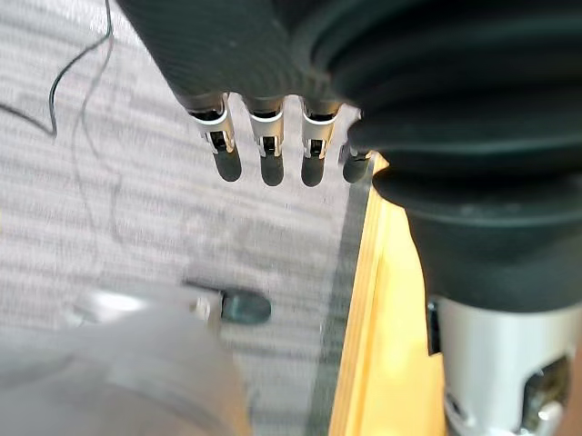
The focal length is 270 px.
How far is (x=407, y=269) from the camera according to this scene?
426 millimetres

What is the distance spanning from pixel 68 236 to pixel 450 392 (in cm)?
60.2

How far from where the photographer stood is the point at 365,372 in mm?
383

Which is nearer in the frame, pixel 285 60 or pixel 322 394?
pixel 285 60

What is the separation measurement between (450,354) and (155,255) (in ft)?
1.786

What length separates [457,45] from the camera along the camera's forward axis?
0.130 feet

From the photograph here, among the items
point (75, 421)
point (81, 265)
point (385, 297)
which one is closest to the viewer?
point (75, 421)

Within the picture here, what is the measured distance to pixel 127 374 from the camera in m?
0.127

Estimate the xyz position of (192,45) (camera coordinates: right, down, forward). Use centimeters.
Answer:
(-2.6, -4.4, 6.8)

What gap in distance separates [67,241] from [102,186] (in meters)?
0.110

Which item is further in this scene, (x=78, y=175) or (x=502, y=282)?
(x=78, y=175)

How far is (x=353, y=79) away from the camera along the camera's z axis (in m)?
0.056

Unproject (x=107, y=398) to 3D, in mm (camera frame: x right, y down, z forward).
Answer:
(-75, 68, 108)

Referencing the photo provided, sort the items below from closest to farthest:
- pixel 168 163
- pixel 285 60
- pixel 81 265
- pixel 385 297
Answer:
pixel 285 60 → pixel 385 297 → pixel 81 265 → pixel 168 163

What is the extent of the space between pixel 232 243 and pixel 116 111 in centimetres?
33.7

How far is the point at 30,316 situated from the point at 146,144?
35.0 centimetres

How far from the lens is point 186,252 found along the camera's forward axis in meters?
0.530

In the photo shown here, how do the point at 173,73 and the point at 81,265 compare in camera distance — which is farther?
the point at 81,265

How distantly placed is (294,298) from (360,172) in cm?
46.5

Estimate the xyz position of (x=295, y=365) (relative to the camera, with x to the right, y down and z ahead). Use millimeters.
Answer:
(-6, 285, 558)

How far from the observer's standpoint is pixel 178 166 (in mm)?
550

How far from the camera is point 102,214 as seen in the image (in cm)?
49.9

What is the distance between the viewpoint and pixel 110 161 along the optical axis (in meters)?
0.516
